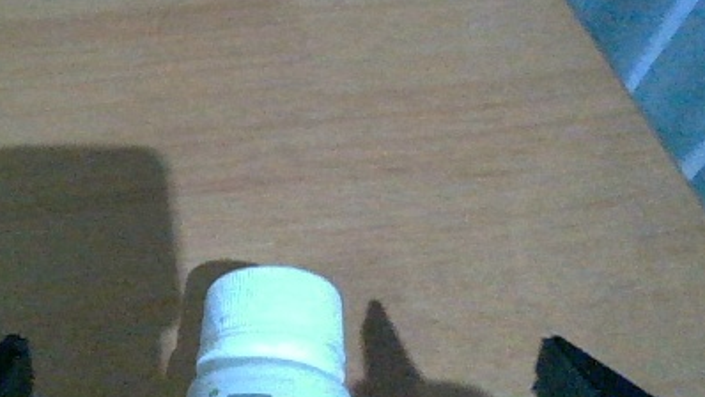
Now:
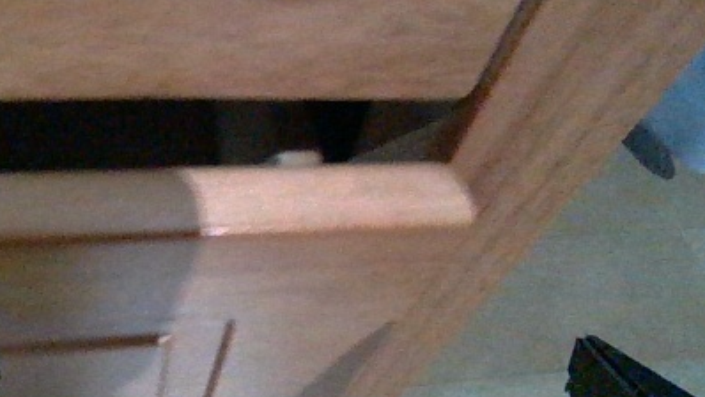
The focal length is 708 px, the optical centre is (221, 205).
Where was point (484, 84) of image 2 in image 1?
out of view
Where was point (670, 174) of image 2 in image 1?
out of view
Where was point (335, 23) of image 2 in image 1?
out of view
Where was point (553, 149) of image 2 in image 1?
out of view
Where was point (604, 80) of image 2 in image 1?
out of view
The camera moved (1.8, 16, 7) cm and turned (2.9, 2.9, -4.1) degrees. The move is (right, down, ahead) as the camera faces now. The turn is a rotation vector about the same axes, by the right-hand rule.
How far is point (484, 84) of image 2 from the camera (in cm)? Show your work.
Match in image 1: out of view, so can't triangulate
Estimated depth ≈ 11.9 cm
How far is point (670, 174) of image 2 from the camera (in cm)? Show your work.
Match in image 1: out of view, so can't triangulate
Estimated depth ≈ 70.1 cm
